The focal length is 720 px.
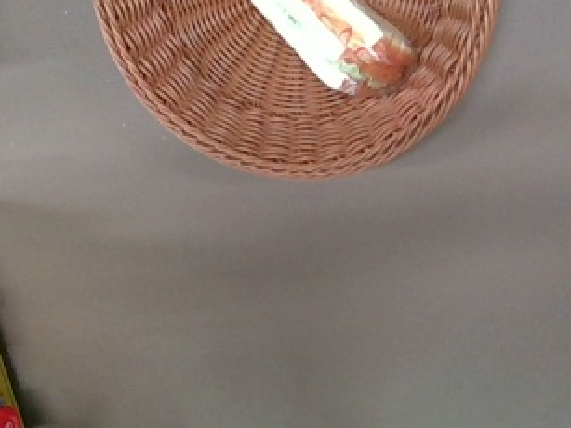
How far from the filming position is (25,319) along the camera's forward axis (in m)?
0.72

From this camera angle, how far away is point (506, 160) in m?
0.58

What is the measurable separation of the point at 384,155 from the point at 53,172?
30.0 cm

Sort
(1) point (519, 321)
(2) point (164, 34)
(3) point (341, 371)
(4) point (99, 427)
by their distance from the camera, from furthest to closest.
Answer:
(4) point (99, 427) > (3) point (341, 371) > (1) point (519, 321) > (2) point (164, 34)

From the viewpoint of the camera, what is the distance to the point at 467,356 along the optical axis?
2.146 feet

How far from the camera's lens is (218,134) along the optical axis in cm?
57.6

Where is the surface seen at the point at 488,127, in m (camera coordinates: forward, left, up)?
(0.575, -0.166, 0.071)

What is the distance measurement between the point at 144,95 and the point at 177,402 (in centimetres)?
32.2

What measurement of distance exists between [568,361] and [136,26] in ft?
1.54

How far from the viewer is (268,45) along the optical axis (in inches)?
22.64

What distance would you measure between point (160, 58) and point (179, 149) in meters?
0.09

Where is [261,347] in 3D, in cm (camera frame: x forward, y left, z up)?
(68.9, 2.1, -12.6)

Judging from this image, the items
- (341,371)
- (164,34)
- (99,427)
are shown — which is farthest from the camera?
(99,427)

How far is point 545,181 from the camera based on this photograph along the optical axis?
58.2cm

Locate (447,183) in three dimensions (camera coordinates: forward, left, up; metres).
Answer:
(0.598, -0.137, 0.026)

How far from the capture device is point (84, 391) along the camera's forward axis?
0.74 m

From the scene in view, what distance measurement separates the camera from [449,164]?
59.2 cm

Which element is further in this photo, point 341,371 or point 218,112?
point 341,371

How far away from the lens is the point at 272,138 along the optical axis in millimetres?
581

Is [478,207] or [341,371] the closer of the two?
[478,207]

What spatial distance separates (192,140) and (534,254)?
0.996 ft

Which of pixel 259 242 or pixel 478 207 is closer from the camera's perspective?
pixel 478 207

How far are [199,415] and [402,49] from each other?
422 mm
